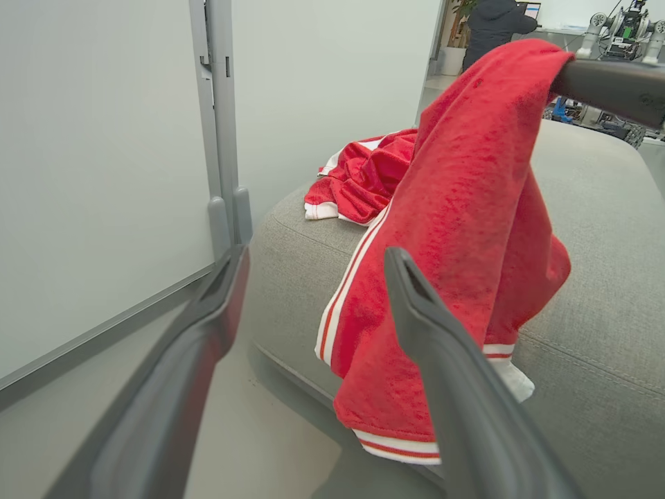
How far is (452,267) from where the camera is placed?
0.190m

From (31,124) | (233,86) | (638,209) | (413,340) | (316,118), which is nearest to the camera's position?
(413,340)

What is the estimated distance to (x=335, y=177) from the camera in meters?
0.483

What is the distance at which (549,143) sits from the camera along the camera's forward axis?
771mm

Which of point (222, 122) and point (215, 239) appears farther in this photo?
point (215, 239)

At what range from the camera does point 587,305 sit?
1.099ft

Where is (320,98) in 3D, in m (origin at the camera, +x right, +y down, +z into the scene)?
(-0.030, -0.386, 0.850)

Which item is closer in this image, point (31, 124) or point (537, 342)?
point (537, 342)

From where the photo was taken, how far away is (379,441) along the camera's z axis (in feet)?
0.729

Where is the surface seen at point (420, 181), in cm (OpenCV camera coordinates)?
(5.0, -3.9, 19.8)

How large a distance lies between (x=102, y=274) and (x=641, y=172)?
3.464 ft

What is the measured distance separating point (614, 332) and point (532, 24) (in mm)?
3443

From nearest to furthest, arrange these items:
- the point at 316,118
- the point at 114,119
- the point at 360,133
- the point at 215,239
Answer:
the point at 114,119, the point at 215,239, the point at 316,118, the point at 360,133

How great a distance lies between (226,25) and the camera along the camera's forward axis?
1.865ft

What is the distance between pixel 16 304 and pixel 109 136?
0.286 m

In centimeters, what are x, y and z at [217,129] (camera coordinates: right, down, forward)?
(-22.8, -23.7, 64.8)

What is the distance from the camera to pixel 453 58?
4474 millimetres

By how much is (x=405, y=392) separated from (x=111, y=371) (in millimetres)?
596

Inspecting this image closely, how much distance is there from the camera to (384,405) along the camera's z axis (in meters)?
0.217

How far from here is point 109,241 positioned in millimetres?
538

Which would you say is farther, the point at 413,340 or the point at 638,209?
the point at 638,209

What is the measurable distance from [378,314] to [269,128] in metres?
0.635

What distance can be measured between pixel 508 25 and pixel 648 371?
3.437 m
